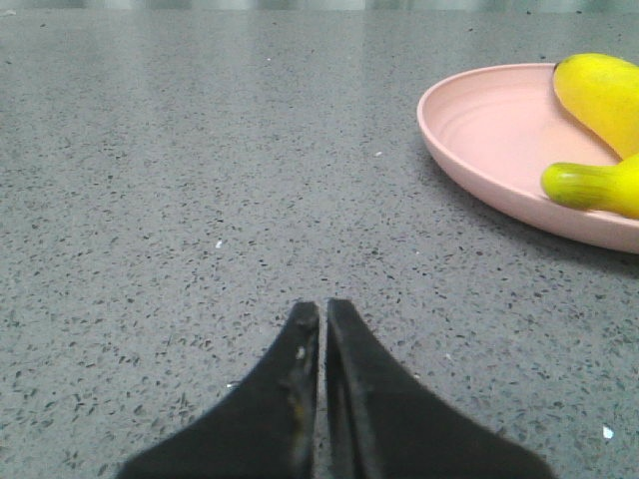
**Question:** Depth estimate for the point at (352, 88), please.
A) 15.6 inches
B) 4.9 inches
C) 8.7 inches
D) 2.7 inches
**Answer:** A)

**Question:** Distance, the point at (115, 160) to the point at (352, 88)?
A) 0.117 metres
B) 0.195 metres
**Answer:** B)

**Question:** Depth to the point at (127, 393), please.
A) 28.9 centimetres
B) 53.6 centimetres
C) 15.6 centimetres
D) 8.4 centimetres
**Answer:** C)

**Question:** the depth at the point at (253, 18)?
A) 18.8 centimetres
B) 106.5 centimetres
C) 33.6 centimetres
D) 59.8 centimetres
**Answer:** D)

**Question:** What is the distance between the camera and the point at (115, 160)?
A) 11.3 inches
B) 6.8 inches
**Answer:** A)

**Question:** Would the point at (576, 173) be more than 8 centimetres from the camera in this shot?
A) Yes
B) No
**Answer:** A)

